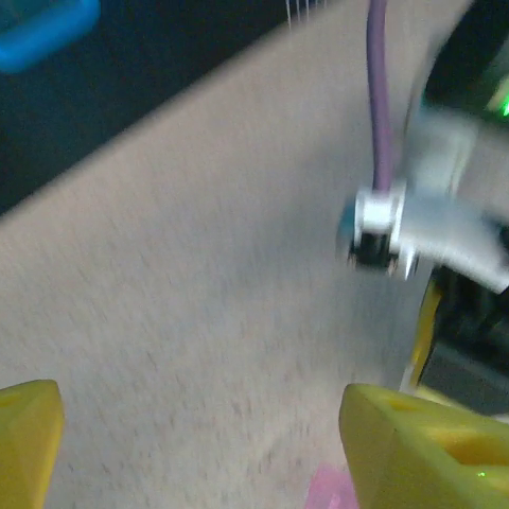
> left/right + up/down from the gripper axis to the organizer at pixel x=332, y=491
right: 3.3 inches; down: 7.0 inches
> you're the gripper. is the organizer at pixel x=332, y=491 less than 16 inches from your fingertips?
yes
